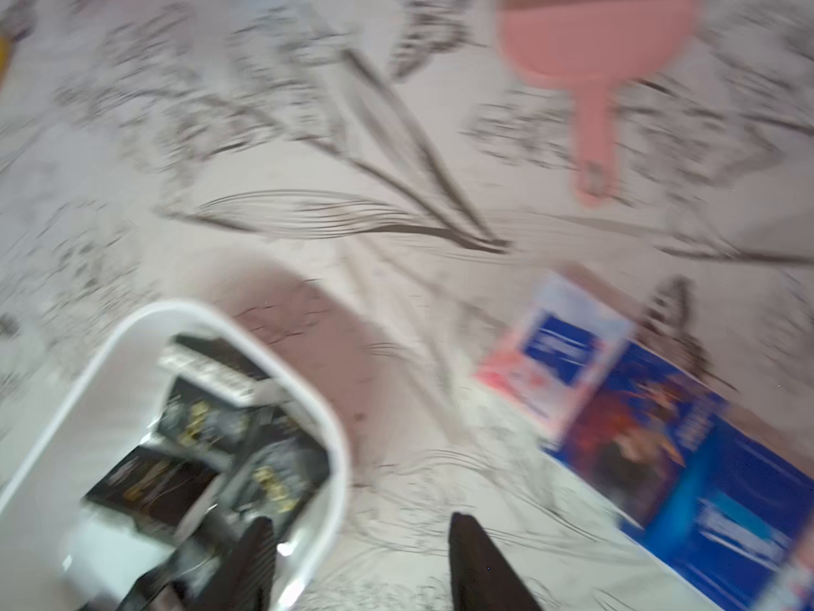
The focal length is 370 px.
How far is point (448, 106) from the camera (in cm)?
27.1
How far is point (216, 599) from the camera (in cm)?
6.8
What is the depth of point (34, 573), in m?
0.248
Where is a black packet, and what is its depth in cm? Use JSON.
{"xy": [155, 488], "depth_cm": 22.7}
